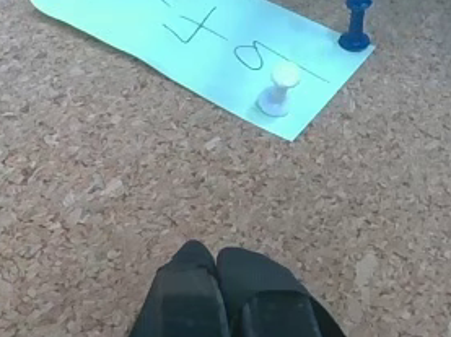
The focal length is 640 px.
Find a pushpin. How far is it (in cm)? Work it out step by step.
Location: (285, 72)
Edge pixels: (268, 114), (293, 63)
Size in the image = sqrt((293 - 268)^2 + (114 - 63)^2) = 57 px
True size ≈ 1.3 cm
Depth = focal length * true size / size in the image = 640 * 1.3 / 57 = 14.6 cm
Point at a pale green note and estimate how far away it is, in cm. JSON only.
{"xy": [214, 36], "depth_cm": 16.4}
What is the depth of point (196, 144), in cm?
13.5
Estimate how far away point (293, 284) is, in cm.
8.6
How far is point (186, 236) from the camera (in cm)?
11.7
